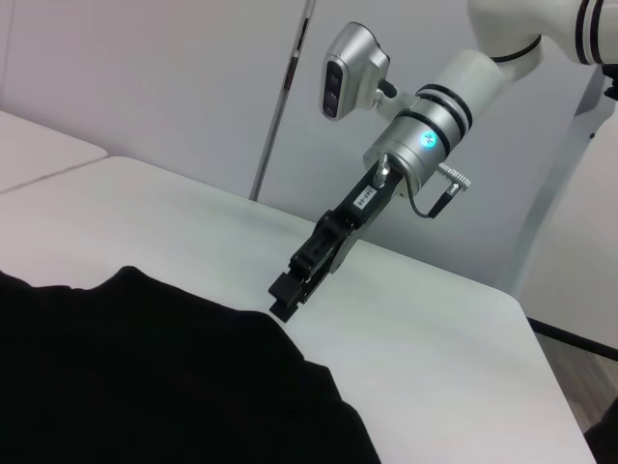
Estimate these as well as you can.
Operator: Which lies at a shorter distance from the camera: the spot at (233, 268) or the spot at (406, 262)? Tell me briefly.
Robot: The spot at (233, 268), it seems.
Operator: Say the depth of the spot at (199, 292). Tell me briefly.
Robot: That's 0.52 metres.
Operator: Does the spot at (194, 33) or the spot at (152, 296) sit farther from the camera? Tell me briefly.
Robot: Probably the spot at (194, 33).
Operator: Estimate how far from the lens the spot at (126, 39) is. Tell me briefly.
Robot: 0.77 metres from the camera.
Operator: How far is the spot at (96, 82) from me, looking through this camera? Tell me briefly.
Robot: Estimated at 0.79 metres.
